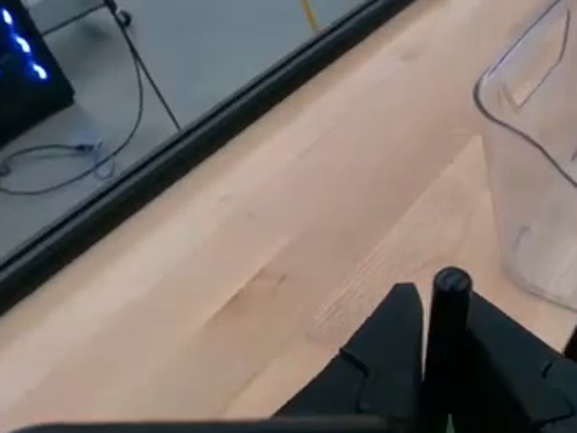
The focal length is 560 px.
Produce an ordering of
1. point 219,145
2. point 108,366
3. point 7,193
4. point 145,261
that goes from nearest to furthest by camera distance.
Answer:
1. point 108,366
2. point 145,261
3. point 219,145
4. point 7,193

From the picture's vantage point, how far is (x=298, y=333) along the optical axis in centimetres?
29.5

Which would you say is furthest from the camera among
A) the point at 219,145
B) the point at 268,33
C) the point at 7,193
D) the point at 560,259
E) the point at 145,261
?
the point at 268,33

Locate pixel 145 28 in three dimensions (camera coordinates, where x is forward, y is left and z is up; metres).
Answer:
(2.828, 0.679, 0.909)

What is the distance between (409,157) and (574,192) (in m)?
0.108

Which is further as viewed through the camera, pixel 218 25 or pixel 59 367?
pixel 218 25

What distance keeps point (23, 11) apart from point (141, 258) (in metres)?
2.270

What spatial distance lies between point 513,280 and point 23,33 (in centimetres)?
243.0

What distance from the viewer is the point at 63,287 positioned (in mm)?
362

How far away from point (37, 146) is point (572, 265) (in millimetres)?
2286

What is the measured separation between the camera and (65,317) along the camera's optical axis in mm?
344

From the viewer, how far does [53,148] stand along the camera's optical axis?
2.235 m

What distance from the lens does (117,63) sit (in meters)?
2.634

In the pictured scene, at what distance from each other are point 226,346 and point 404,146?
0.586 feet

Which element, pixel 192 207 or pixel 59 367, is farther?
pixel 192 207

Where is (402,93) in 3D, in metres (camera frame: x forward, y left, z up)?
(0.426, -0.089, 0.096)

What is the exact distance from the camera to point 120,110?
232.4 cm

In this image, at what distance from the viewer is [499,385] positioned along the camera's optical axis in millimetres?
67

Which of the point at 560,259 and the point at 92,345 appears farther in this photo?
the point at 92,345

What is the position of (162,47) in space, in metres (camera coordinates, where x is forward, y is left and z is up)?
(2.625, 0.554, 0.760)

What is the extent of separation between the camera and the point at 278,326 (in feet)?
0.986

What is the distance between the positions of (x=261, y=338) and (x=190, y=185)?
5.77 inches

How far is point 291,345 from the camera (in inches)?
11.44
